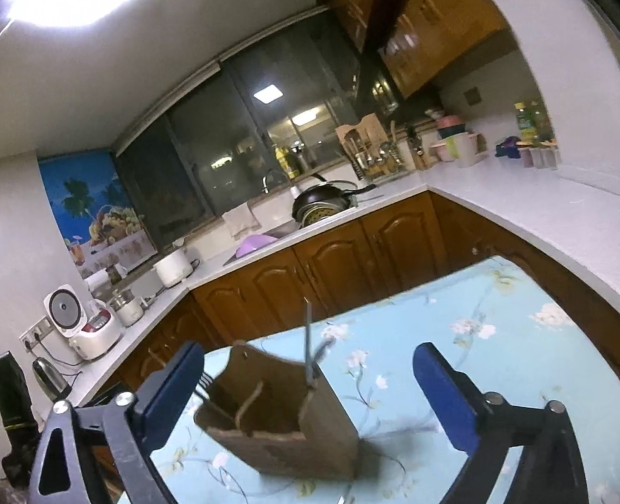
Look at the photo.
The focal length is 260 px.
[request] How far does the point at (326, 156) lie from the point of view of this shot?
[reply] 5.7 feet.
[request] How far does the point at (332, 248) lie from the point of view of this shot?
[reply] 4.1 feet.
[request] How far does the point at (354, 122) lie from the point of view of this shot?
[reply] 5.4 feet.
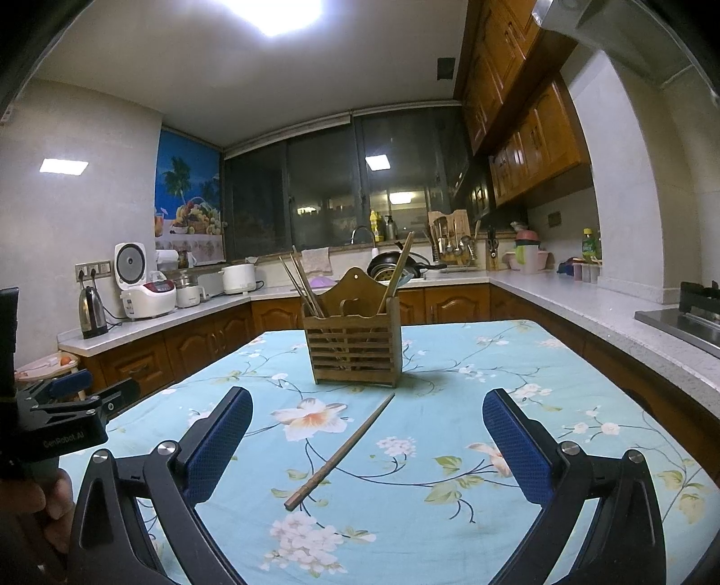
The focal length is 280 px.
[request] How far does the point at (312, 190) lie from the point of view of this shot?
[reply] 7.1 feet.
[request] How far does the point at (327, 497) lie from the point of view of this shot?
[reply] 0.7 feet.
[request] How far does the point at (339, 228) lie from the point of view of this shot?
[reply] 7.1 feet.
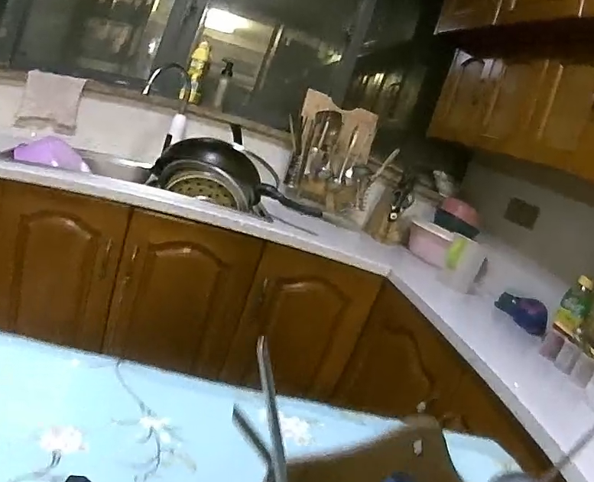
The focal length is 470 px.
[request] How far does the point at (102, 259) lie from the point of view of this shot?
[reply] 3.7 feet.
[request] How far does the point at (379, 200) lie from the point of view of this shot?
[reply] 5.5 feet.
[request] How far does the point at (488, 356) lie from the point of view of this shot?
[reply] 2.8 feet.
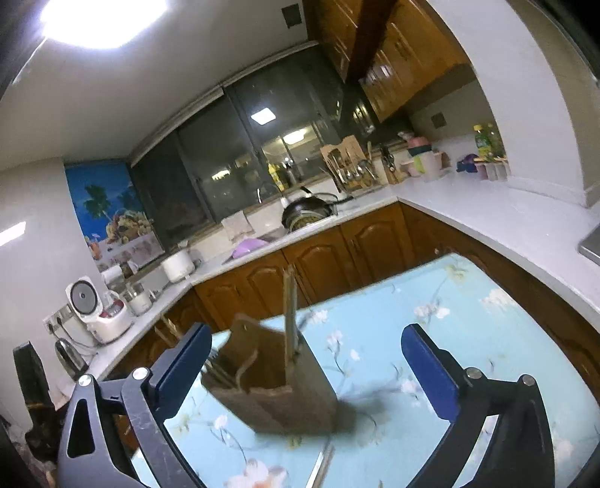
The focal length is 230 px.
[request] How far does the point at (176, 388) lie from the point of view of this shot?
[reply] 0.2 feet.
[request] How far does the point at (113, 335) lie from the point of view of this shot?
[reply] 3.0 feet.
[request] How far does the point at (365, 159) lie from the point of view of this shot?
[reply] 4.6 feet.
